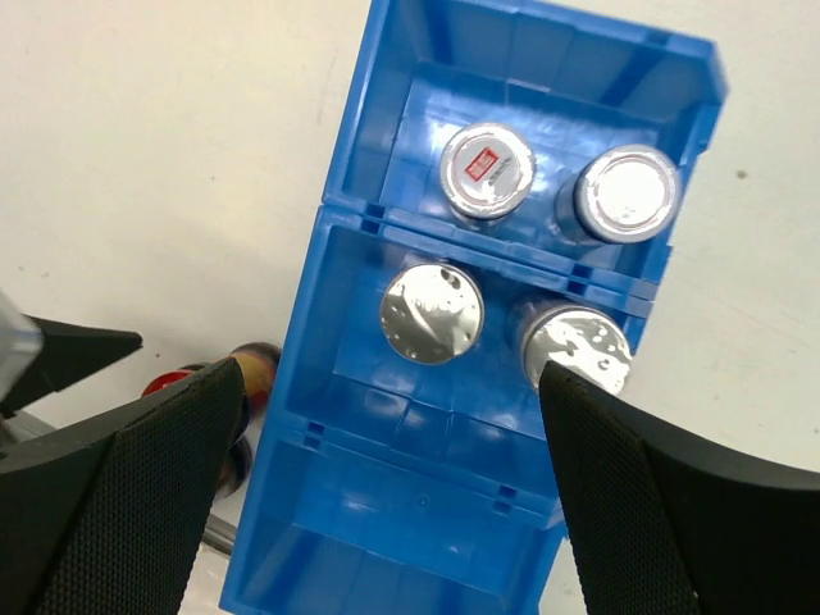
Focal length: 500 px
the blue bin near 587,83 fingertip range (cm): 31.5
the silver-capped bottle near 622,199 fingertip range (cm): 23.2
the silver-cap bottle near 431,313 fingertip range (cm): 13.4
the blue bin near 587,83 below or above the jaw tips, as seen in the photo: above
